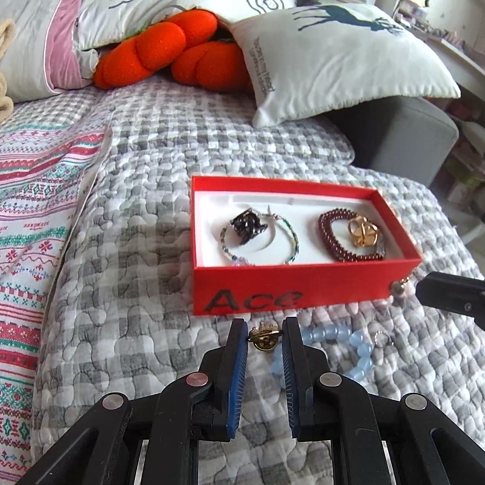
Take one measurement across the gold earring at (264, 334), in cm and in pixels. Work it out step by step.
Physical size ≈ 1.4 cm
Edges: (258, 350), (269, 324)
Apparent size = √((269 − 258)² + (350 − 324)²) = 28 px
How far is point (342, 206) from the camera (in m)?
0.255
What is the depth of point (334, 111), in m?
0.546
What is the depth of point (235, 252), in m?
0.197
